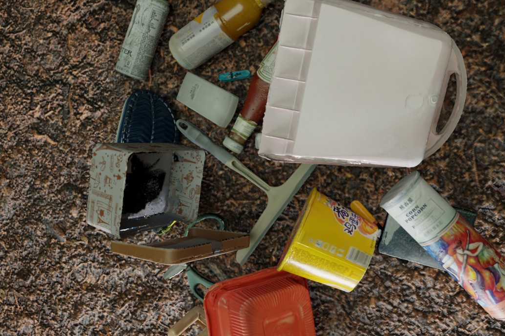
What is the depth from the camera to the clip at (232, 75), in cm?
76.5
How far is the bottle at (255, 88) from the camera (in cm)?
71.9
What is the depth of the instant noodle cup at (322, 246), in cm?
67.2
